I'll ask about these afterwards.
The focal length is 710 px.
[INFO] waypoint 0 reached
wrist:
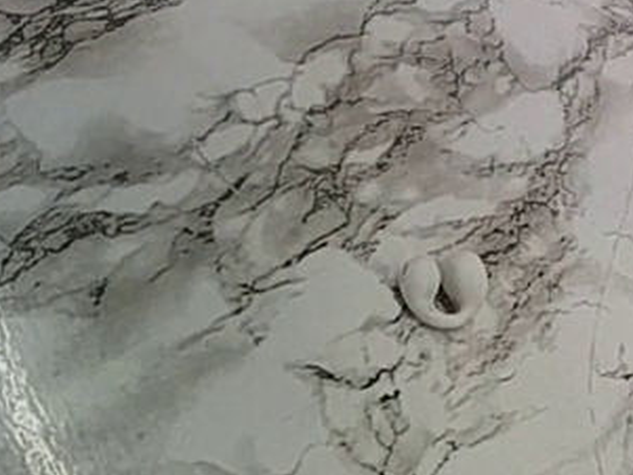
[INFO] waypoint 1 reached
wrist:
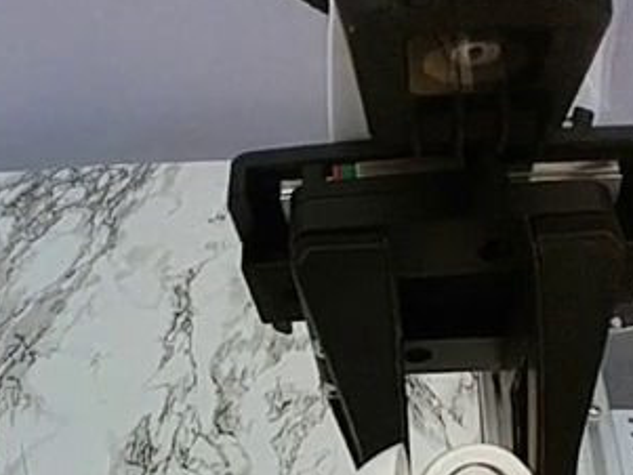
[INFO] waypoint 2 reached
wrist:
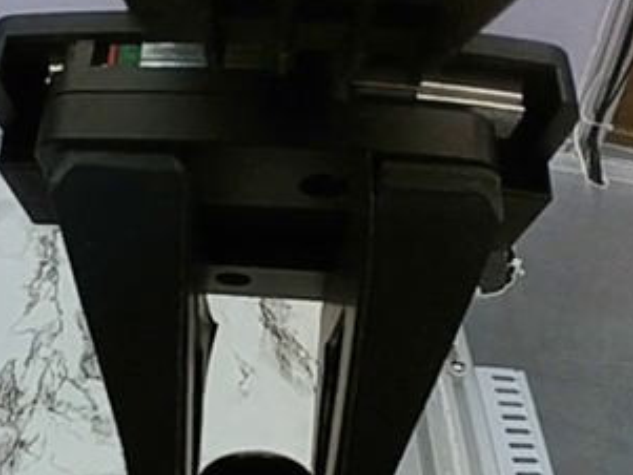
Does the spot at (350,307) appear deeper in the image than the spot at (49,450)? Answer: nope
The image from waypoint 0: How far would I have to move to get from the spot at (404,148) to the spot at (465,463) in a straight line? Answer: 10.6 centimeters
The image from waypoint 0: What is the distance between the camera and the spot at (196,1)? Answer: 23.9 centimeters
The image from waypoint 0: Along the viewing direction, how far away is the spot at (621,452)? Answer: 22.2 centimeters
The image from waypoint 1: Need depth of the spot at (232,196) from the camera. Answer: 16.4 centimeters
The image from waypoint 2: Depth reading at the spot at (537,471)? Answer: 41.2 centimeters
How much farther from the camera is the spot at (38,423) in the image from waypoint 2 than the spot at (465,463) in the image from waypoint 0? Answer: 18.1 centimeters
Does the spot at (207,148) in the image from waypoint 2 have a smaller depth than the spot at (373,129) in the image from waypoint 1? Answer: yep
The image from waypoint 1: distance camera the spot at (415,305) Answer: 17.6 centimeters
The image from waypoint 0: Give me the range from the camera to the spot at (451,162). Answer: 24.8 centimeters
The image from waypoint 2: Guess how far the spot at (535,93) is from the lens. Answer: 11.8 centimeters
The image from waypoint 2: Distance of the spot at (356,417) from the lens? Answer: 10.1 centimeters
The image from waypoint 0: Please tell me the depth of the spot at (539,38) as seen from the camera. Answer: 31.1 centimeters
